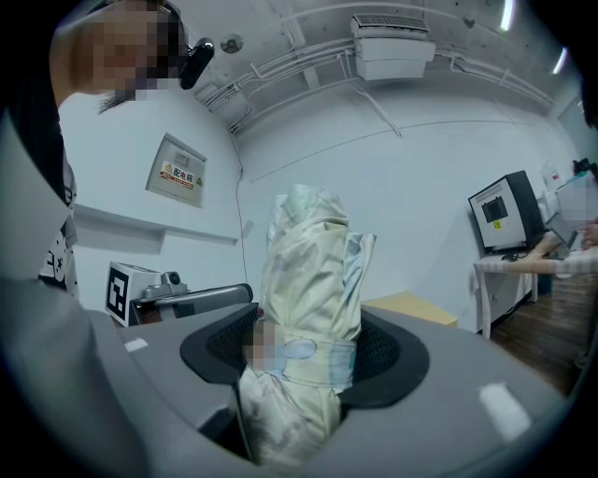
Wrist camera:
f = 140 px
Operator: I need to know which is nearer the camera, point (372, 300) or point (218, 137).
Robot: point (372, 300)
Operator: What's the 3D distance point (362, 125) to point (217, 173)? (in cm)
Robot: 156.8 centimeters
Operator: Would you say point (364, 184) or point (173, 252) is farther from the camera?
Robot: point (364, 184)
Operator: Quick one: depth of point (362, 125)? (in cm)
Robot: 118.5 centimeters
